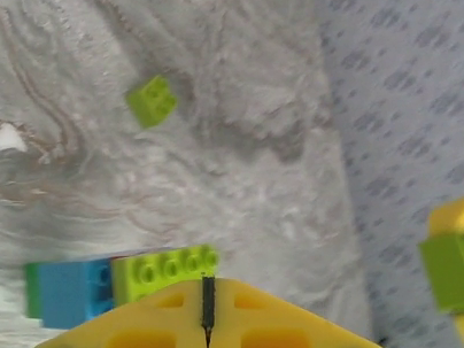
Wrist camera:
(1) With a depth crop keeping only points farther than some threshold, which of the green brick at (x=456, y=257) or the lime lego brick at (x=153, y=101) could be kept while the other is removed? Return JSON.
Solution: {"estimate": "the lime lego brick"}
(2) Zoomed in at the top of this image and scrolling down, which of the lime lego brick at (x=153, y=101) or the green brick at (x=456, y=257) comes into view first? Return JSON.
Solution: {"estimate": "the lime lego brick"}
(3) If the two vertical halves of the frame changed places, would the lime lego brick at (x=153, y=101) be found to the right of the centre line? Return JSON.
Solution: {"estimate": "yes"}
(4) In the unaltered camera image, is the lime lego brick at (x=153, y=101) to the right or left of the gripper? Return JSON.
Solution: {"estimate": "left"}
